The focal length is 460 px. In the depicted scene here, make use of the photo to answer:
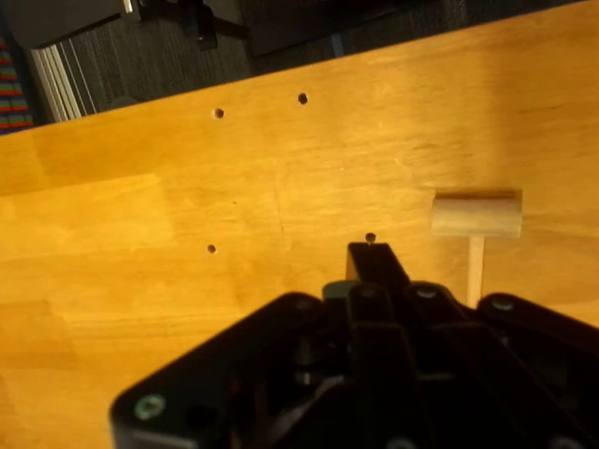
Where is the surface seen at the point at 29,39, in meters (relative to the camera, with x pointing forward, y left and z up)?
(0.465, 0.277, 0.190)

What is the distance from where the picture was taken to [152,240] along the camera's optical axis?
0.47 metres

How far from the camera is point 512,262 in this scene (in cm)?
36.7

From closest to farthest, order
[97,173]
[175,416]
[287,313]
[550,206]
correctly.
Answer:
[175,416], [287,313], [550,206], [97,173]

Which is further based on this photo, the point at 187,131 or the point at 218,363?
the point at 187,131

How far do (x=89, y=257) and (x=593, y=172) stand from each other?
481 millimetres

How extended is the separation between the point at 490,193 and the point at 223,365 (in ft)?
1.03

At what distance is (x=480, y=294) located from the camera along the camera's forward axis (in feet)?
1.22

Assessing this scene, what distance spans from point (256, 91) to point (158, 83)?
993mm

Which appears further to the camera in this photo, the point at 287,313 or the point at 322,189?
the point at 322,189

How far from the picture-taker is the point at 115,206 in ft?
1.55

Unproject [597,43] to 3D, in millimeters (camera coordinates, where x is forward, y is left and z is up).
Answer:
(311, -199, 121)

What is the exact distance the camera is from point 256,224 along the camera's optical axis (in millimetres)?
428

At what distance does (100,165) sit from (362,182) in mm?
271

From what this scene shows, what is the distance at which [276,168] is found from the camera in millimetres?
407

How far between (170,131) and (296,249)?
0.532 feet

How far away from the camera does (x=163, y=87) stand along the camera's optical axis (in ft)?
4.18

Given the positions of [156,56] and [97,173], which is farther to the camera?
[156,56]

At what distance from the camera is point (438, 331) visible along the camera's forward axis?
0.10 meters

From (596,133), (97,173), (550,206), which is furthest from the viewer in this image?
(97,173)

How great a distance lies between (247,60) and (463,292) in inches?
37.82

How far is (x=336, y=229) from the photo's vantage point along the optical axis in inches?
15.97

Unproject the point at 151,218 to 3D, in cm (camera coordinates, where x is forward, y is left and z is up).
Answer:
(46.3, 15.1, 0.6)
